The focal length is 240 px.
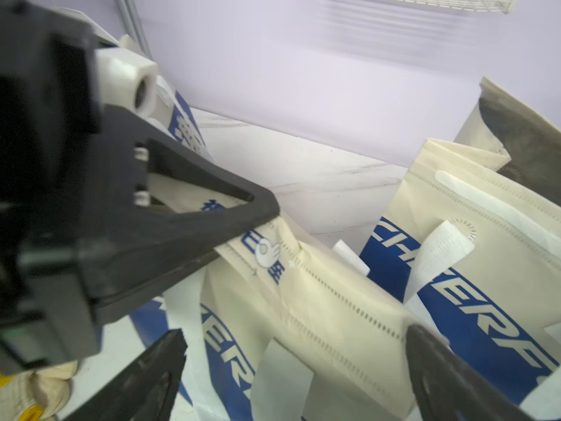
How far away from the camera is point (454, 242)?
16.4 cm

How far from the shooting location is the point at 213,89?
0.66m

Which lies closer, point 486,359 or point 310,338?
point 310,338

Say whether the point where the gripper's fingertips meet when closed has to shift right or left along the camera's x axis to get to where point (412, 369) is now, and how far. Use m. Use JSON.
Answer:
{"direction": "right", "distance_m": 0.046}

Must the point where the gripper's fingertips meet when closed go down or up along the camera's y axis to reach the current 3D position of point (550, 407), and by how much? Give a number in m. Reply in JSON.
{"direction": "down", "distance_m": 0.068}

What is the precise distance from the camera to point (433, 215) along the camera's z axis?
0.600 feet

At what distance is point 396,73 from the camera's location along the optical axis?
0.46 meters

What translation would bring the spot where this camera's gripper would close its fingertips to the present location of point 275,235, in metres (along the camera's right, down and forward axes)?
(-0.008, -0.038, 0.018)

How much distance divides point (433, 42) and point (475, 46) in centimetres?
6.9

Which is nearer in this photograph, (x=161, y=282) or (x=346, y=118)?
(x=161, y=282)

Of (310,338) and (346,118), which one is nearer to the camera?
(310,338)

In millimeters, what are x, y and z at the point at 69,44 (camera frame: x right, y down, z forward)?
(-57, -42, 66)

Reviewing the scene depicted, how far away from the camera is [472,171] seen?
0.486 ft

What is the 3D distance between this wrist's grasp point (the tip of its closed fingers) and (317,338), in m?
0.01

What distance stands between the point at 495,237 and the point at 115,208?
0.21m

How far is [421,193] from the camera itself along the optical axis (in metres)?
0.18

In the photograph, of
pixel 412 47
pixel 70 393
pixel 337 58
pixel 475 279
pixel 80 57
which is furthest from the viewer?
pixel 337 58

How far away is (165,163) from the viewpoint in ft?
0.34

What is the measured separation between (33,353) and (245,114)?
66.1cm

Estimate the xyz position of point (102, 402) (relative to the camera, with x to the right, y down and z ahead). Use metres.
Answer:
(-0.046, 0.046, 0.064)

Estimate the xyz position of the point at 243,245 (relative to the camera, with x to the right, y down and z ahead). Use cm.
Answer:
(-1.6, 1.4, 10.5)

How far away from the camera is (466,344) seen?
20.5 cm

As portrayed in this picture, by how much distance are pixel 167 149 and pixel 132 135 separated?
0.043ft

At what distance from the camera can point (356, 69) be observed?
0.48 m

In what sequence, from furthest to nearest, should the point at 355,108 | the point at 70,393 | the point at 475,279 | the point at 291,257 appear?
the point at 355,108, the point at 70,393, the point at 475,279, the point at 291,257

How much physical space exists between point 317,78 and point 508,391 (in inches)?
21.69

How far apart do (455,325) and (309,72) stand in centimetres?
51.1
